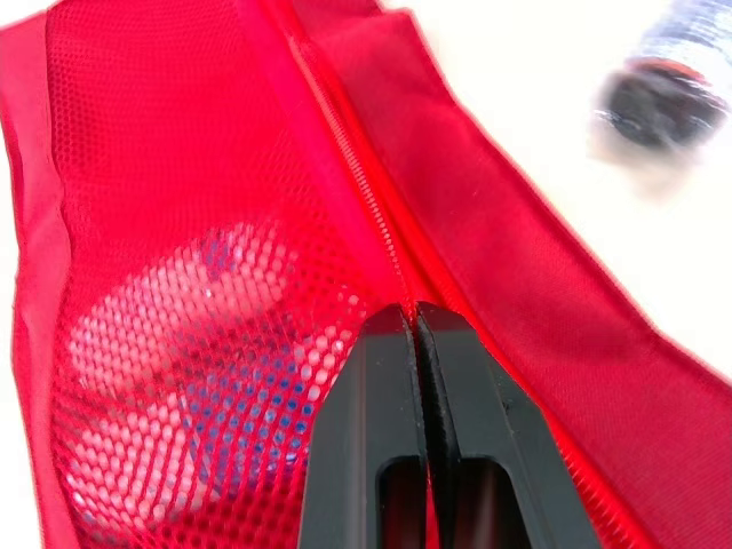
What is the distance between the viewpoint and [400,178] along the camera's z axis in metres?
0.144

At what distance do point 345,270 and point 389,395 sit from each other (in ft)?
0.159

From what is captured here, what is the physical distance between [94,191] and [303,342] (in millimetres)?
99

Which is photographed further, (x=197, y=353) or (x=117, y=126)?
(x=117, y=126)

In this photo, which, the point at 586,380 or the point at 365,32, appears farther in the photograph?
the point at 365,32

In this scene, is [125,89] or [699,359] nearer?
[699,359]

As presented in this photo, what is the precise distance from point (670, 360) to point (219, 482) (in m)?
0.120

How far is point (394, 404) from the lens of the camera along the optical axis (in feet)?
0.208

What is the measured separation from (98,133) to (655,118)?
0.612 ft

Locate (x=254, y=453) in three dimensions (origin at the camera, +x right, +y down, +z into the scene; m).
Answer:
(-0.025, 0.040, 0.101)

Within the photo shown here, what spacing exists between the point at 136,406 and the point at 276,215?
0.202 feet

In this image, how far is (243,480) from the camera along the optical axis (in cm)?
10.0

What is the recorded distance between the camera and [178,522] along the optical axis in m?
0.101

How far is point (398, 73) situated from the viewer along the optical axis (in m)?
0.165

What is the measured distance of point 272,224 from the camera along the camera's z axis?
0.119 meters

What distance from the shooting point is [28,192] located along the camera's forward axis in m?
0.162

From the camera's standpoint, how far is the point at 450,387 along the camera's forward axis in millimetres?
66

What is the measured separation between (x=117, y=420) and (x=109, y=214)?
66mm

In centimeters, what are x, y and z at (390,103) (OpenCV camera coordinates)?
(0.8, -6.1, 16.0)

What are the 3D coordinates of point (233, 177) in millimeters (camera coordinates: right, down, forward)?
(-39, -28, 131)

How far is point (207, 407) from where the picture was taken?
10.9cm
